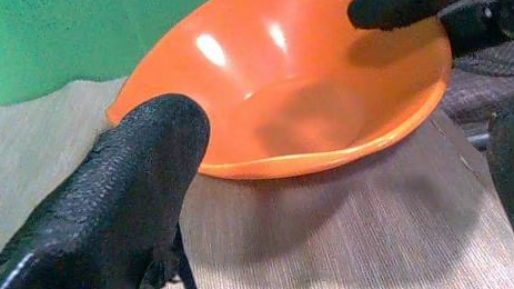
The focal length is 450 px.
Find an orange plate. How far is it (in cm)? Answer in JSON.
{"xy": [305, 93], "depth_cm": 31.1}
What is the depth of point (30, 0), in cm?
33.2
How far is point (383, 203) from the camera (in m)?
0.225
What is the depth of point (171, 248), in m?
0.082
